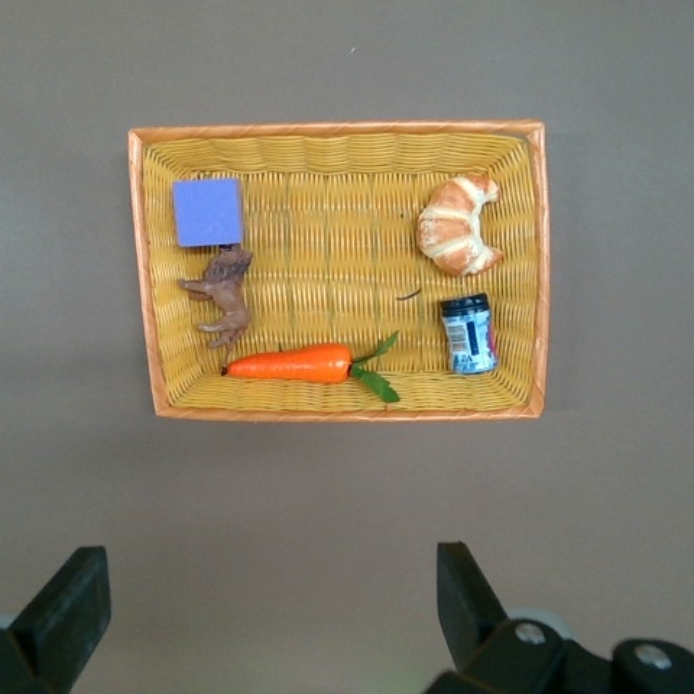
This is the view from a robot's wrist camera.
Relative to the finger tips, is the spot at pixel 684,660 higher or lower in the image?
lower
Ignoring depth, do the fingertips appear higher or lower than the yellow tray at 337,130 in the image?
lower
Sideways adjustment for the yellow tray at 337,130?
right by 3.8 cm
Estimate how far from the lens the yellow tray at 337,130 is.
~51.0 cm
